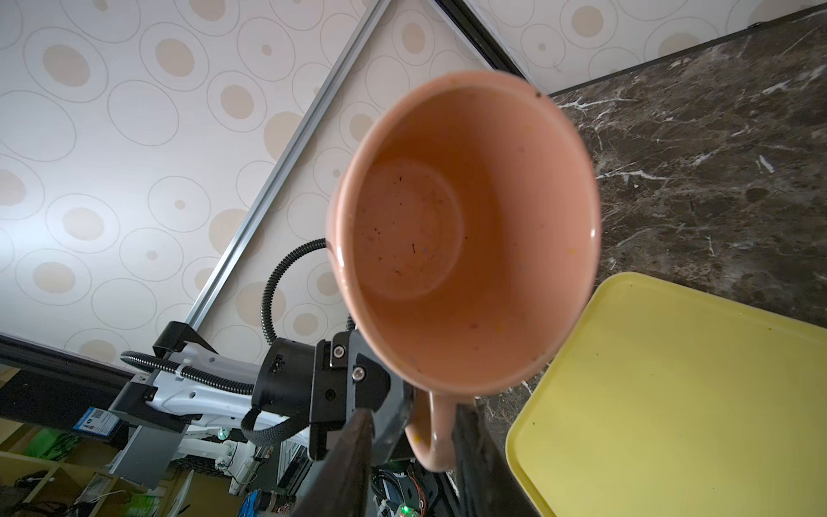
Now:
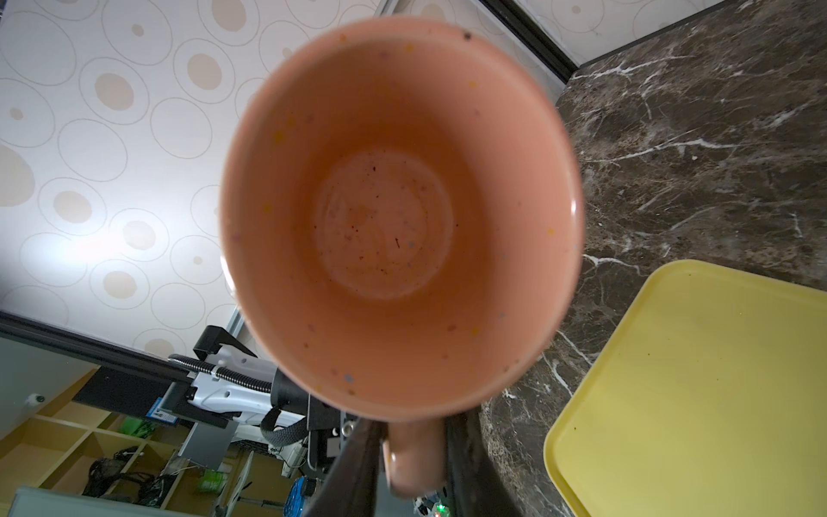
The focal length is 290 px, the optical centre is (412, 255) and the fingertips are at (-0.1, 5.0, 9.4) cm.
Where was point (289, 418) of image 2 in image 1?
[268, 420]
